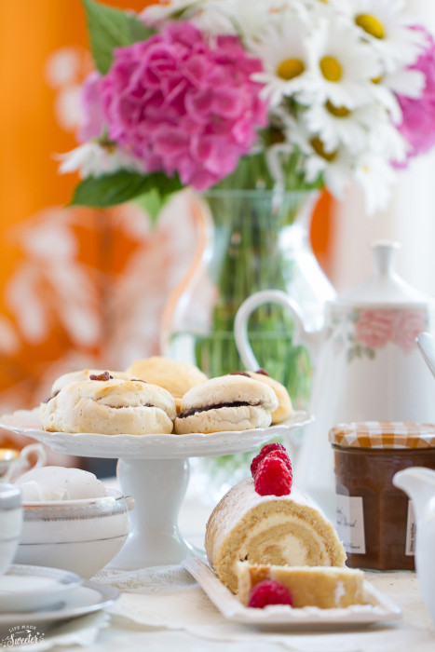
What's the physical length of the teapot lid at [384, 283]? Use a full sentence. The real-world length of the teapot lid at [384, 283] comes to approximately 7.4 cm.
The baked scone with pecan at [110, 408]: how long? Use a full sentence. The span of the baked scone with pecan at [110, 408] along its longest direction is 9.3 cm.
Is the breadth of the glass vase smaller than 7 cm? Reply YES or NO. NO
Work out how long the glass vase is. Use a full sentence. In the real world, the longest dimension of the glass vase is about 27.9 cm.
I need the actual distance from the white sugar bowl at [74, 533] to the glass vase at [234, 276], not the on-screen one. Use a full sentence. The segment joining the white sugar bowl at [74, 533] and the glass vase at [234, 276] has a length of 46.0 cm.
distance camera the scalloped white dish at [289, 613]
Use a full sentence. The distance from the camera to the scalloped white dish at [289, 613] is 88.2 cm.
